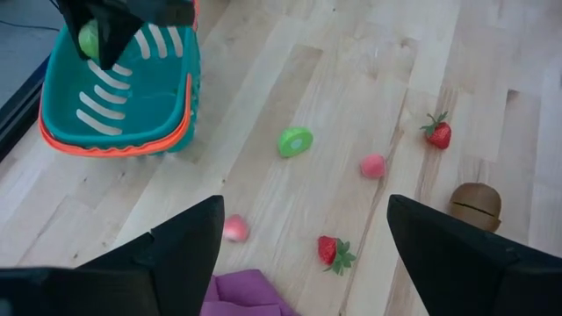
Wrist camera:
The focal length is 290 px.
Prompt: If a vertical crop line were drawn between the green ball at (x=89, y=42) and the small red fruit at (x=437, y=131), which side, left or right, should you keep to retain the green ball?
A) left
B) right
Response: A)

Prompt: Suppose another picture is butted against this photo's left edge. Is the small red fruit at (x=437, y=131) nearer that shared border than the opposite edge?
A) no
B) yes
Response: A)

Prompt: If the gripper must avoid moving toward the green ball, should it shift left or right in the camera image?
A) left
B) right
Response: B)

